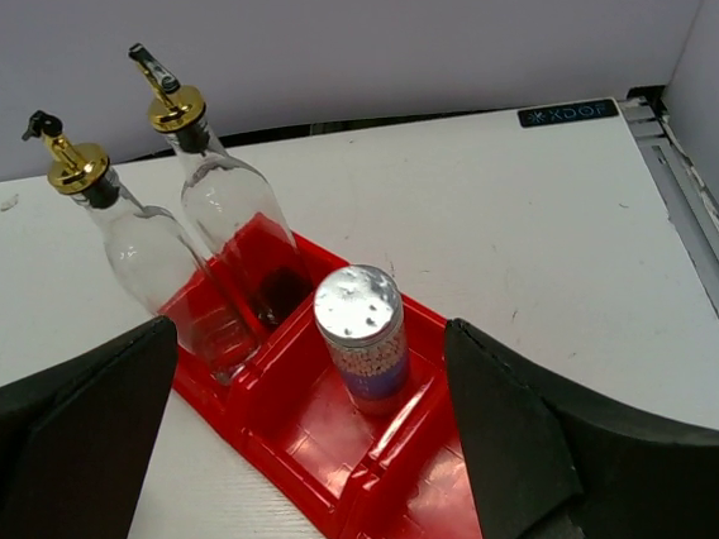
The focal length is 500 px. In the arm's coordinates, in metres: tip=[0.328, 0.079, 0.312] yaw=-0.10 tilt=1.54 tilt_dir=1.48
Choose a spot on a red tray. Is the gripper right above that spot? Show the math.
Red tray: pixel (379, 485)
Going straight down, the gripper lands at: (406, 522)
Offset right in the image: about -0.010 m
Offset up in the image: about 0.011 m
Image right, in the arm's axes = (cos(yaw), sin(yaw)) = (cos(-0.10), sin(-0.10)) = (0.995, -0.100)
Image up, in the arm's axes = (-sin(yaw), cos(yaw)) = (0.100, 0.995)
Move = offset right * image right + offset up * image up = -0.010 * (0.995, -0.100) + 0.011 * (0.100, 0.995) = (-0.009, 0.012) m
Target = tip + move = (0.328, 0.079) + (-0.009, 0.012) = (0.319, 0.091) m
Length of the move = sqrt((-0.009)^2 + 0.012^2) = 0.015 m
Lined up (within 0.02 m)? 0.015 < 0.02, so yes
